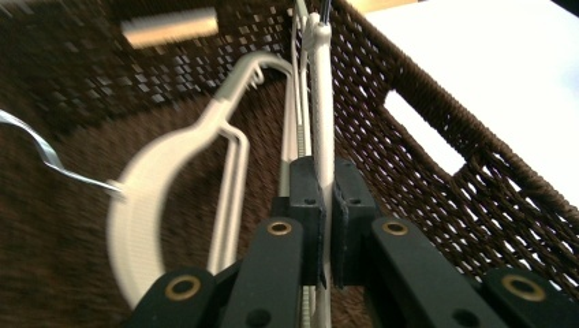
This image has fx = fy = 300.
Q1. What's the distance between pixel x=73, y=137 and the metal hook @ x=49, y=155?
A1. approx 3.5 cm

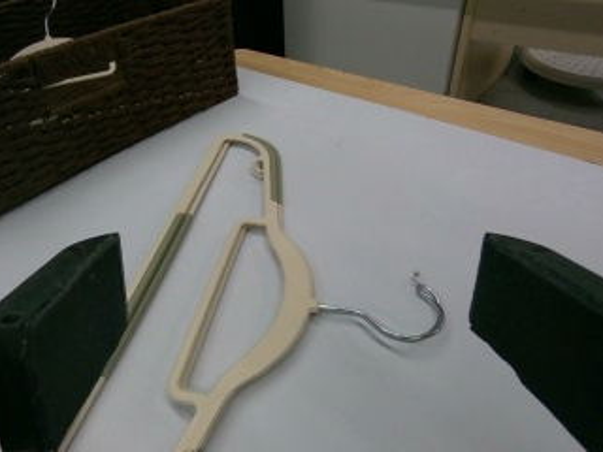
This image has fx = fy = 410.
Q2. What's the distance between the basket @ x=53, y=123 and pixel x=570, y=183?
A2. approx 45.3 cm

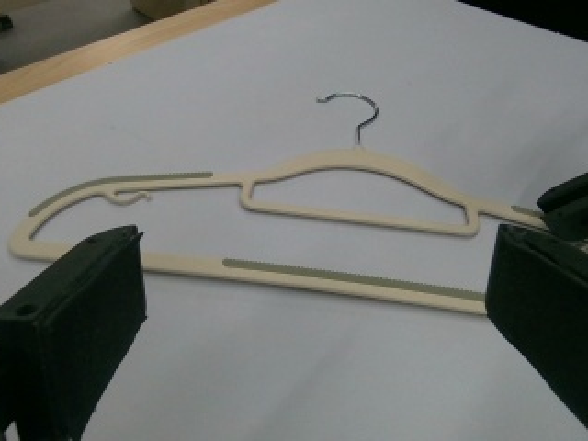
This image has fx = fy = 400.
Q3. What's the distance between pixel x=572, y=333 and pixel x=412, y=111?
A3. approx 29.7 cm

